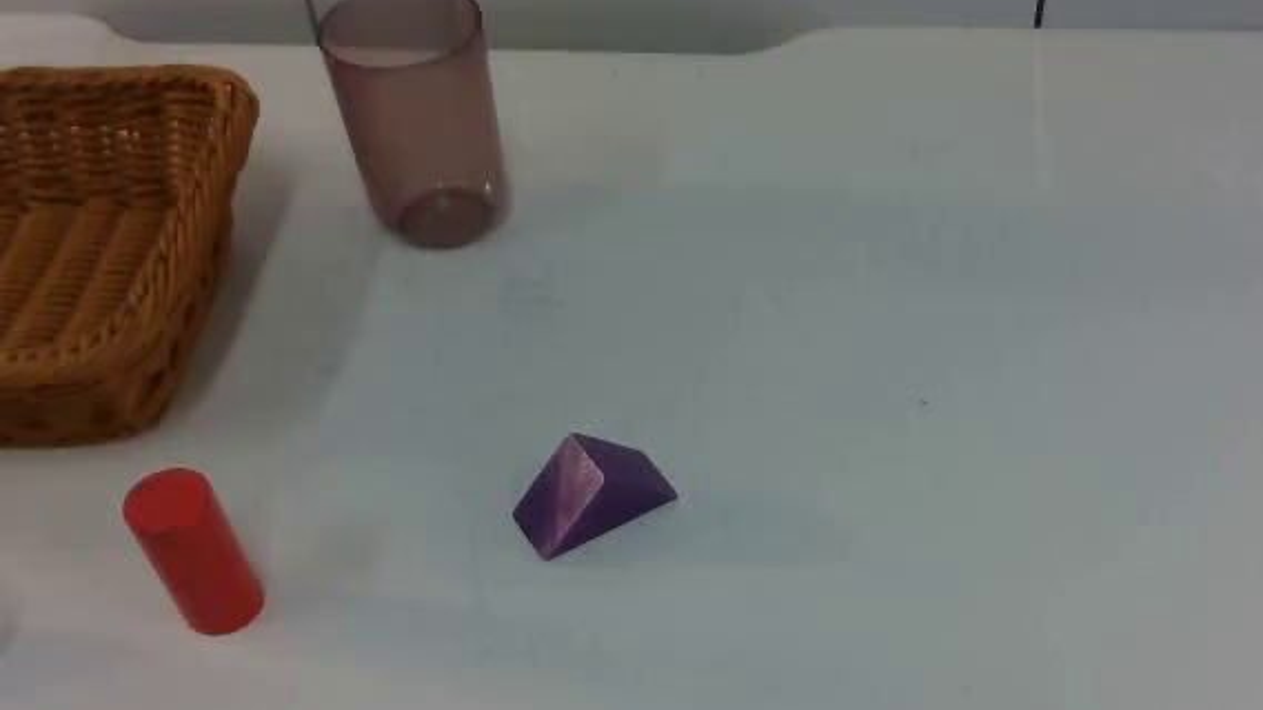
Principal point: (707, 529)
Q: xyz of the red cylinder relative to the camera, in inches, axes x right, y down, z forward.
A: (-6.5, 0.3, 17.2)
